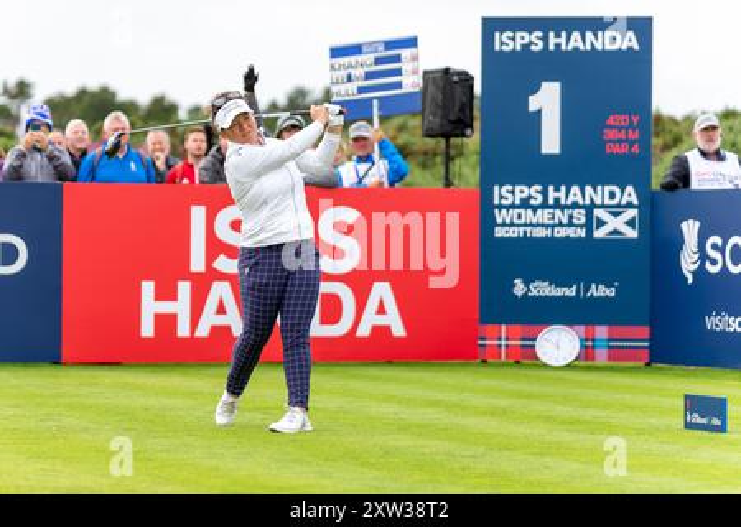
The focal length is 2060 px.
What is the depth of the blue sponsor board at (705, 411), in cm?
1320.3
